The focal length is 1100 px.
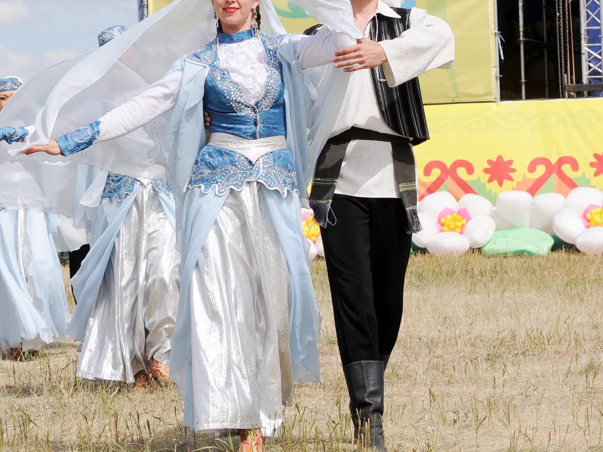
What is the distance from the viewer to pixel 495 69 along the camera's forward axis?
13410 mm

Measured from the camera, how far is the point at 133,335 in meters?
5.85

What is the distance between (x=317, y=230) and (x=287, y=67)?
8.38 metres

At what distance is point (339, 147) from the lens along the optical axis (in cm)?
402

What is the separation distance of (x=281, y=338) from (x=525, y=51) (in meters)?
16.9

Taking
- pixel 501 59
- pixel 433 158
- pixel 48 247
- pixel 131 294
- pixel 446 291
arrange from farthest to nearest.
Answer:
pixel 501 59, pixel 433 158, pixel 446 291, pixel 48 247, pixel 131 294

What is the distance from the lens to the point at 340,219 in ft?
13.2

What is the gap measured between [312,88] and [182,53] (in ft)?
2.39

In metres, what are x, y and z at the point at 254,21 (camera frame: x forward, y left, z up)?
(4.35, 0.18, 0.81)

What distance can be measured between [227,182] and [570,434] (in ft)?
5.28

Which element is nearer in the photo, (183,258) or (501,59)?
(183,258)

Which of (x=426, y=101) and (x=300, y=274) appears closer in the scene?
(x=300, y=274)

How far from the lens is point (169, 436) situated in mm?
4477

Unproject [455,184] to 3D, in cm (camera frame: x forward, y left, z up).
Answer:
(1331, -185, 50)

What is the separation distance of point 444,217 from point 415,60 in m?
8.78

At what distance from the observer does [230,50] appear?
4.23 metres

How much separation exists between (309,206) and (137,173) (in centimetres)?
166

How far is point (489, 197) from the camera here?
13258mm

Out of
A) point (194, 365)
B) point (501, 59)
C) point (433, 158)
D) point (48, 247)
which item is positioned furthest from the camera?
point (501, 59)

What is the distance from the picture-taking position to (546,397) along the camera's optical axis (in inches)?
195

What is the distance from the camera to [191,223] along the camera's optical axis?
162 inches

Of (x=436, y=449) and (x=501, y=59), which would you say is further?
(x=501, y=59)

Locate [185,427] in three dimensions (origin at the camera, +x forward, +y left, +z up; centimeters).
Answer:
(443, 47, -81)
